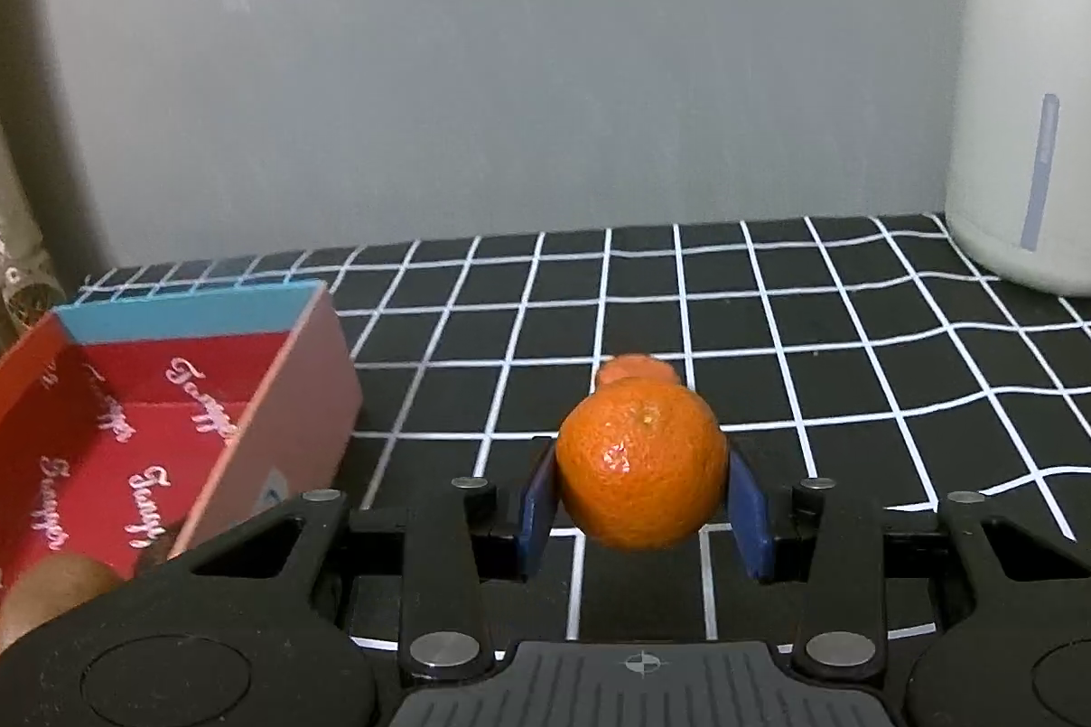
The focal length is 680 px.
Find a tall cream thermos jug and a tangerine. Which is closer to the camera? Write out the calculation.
Tall cream thermos jug: pixel (1067, 97), depth ≈ 25.1 cm
Tangerine: pixel (641, 452), depth ≈ 12.4 cm
Comparison: 12.4 < 25.1
Closer to the camera: tangerine
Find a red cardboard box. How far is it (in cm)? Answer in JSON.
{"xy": [125, 419], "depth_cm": 24.8}
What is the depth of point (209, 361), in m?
0.248
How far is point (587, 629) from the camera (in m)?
0.172
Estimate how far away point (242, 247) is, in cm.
44.9
